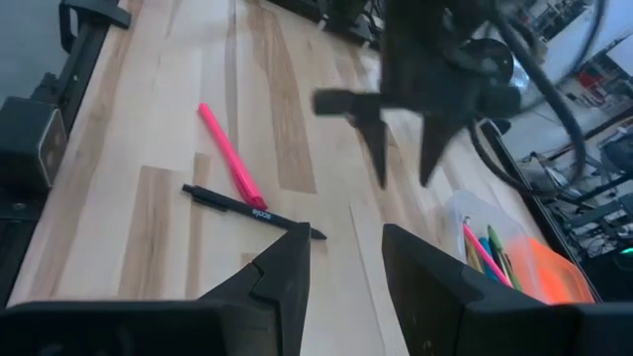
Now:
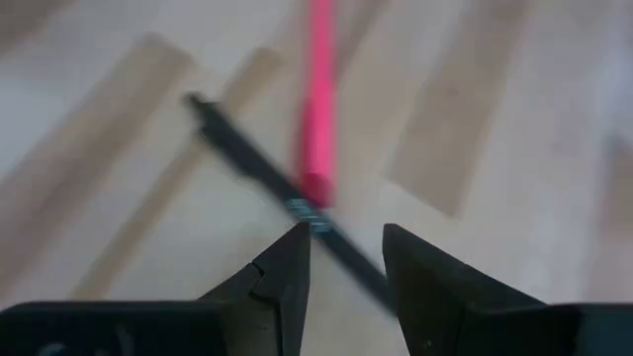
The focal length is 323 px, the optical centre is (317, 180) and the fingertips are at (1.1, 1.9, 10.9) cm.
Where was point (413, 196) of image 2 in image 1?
[296, 191]
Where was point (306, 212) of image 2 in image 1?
[259, 213]
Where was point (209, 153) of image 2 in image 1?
[204, 207]
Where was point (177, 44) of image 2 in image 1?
[158, 166]
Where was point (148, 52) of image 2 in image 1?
[148, 175]
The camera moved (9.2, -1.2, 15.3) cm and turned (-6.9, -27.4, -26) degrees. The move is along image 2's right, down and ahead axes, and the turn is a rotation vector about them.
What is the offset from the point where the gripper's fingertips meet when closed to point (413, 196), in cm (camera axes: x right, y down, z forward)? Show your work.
In image 1: (296, 191)
Lens distortion: small
Without the rotation = (296, 191) rotated by (6.9, 27.4, 26) degrees = (460, 178)
Disparity in x = 460 - 413 = 47 px
Pixels from centre = 460 - 317 = 143 px
Depth = (focal length · move right - pixels from centre · move ahead) / disparity = (323 · 9.2 - 143 · 15.3) / 47 = (2971.6 - 2187.9) / 47 = 783.7 / 47 = 16.7 cm
Right of the camera = (x - centre x) · depth / focal length = (413 - 317) · 16.7 / 323 = 5.0 cm
Down from the camera = (y - centre y) · depth / focal length = (196 - 180) · 16.7 / 323 = 0.8 cm
From the fingertips = (right, down, depth) - fingertips = (5.0, 0.8, 16.7) - (1.1, 1.9, 10.9) = (3.9, -1.1, 5.8) cm
Between the fingers? no
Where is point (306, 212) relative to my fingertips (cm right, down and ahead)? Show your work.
In image 1: (259, 213)
Lens distortion: small
Without the rotation = (259, 213) rotated by (6.9, 27.4, 26) degrees = (412, 181)
Disparity in x = 412 - 306 = 106 px
Pixels from centre = 412 - 317 = 95 px
Depth = (focal length · move right - pixels from centre · move ahead) / disparity = (323 · 9.2 - 95 · 15.3) / 106 = (2971.6 - 1453.5) / 106 = 1518.1 / 106 = 14.3 cm
Right of the camera = (x - centre x) · depth / focal length = (306 - 317) · 14.3 / 323 = -0.5 cm
Down from the camera = (y - centre y) · depth / focal length = (212 - 180) · 14.3 / 323 = 1.4 cm
From the fingertips = (right, down, depth) - fingertips = (-0.5, 1.4, 14.3) - (1.1, 1.9, 10.9) = (-1.6, -0.5, 3.4) cm
Between the fingers? no
